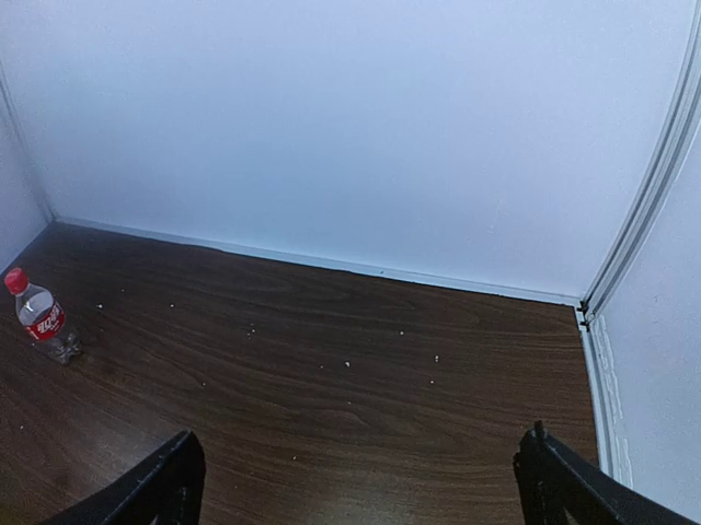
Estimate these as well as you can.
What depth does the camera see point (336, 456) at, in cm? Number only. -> 35.9
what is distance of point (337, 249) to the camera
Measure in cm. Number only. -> 58.8
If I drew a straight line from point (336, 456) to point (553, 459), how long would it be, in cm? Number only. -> 33.6
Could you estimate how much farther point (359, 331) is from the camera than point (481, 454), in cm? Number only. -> 13.1
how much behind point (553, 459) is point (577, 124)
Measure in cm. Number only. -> 30.3
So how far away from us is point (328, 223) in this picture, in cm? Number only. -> 55.8
